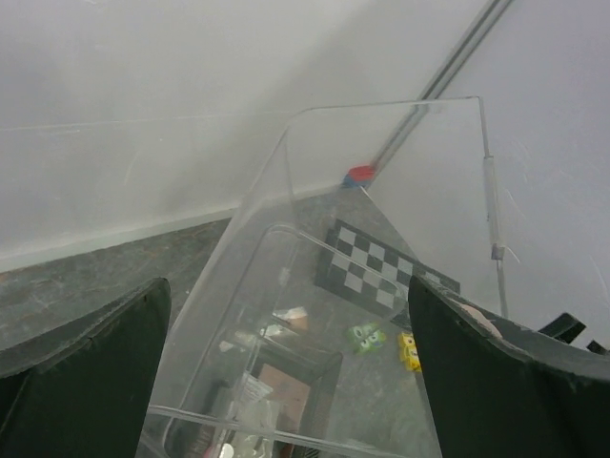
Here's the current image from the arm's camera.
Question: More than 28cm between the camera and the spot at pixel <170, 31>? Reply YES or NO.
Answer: YES

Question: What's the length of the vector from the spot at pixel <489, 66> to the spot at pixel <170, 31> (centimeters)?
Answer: 62.2cm

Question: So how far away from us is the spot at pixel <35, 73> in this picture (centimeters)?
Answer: 42.4cm

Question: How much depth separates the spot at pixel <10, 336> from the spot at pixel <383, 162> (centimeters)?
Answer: 50.1cm

